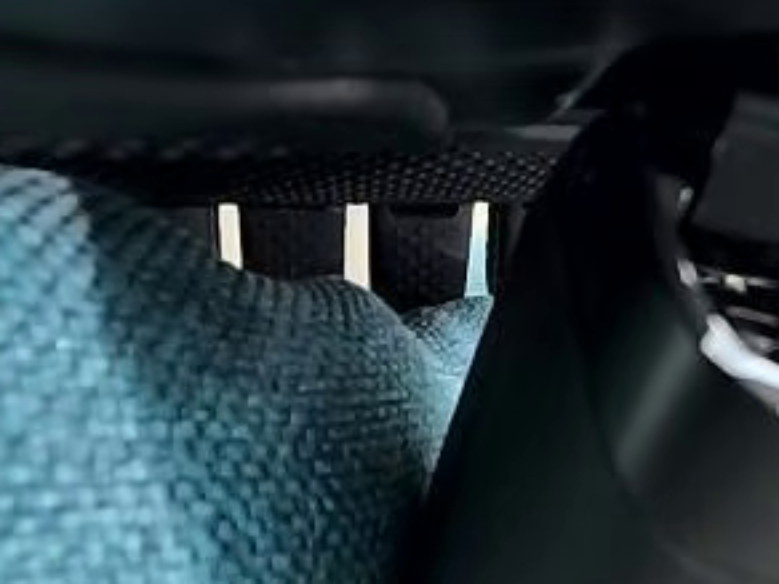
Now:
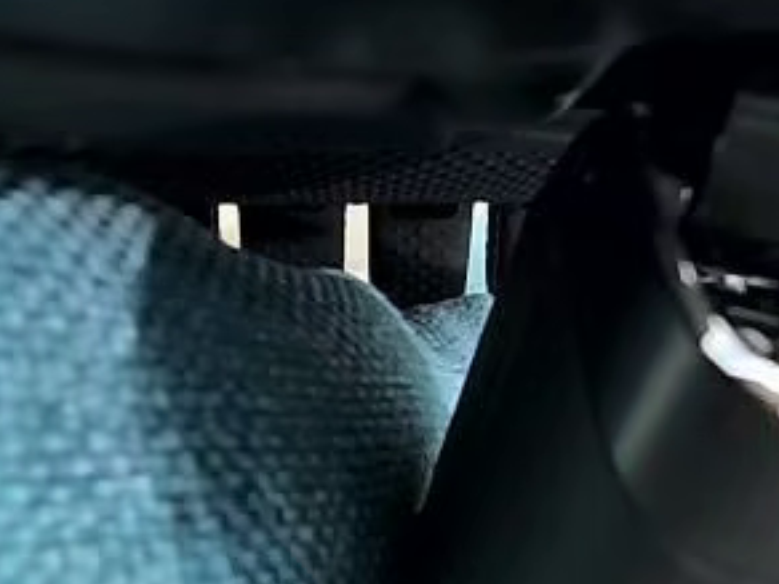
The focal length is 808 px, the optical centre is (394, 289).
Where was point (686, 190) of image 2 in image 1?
on the gripper
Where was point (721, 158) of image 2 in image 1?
on the gripper
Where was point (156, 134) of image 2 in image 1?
on the gripper
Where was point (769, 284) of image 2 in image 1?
on the gripper
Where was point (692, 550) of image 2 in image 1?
on the gripper
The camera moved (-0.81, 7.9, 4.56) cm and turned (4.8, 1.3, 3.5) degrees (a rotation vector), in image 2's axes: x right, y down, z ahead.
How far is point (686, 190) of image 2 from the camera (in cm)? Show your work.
Match in image 1: it moves with the camera, so can't triangulate
Depth by eye ≈ 6.4 cm
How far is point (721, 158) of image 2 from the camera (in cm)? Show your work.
Match in image 1: it moves with the camera, so can't triangulate
Depth by eye ≈ 6.1 cm
